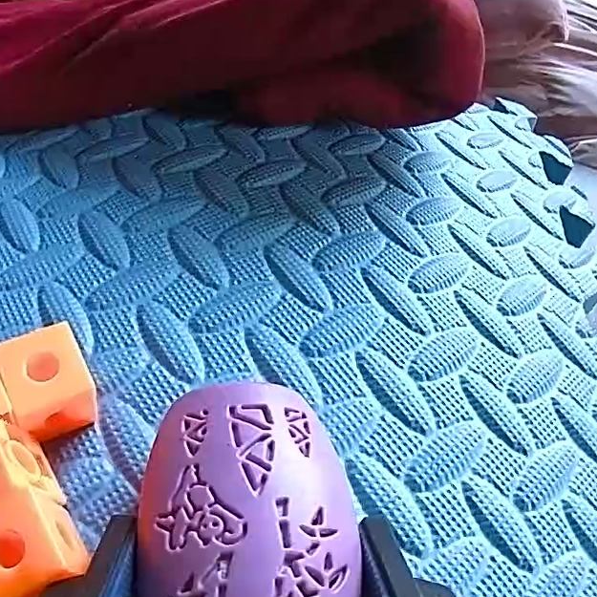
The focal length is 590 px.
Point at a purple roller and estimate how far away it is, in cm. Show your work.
Position in the image: (246, 511)
Opposite edges: (137, 569), (361, 563)
Span in the image = sqrt((361 - 137)^2 + (569 - 563)^2) = 224 px
Actual span: about 4.1 cm
Distance = focal length * actual span / span in the image = 590 * 4.1 / 224 = 10.8 cm
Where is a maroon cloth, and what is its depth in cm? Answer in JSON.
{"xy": [379, 41], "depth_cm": 18.8}
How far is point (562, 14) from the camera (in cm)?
33.8
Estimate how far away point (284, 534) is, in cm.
9.8
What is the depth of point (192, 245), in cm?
18.4
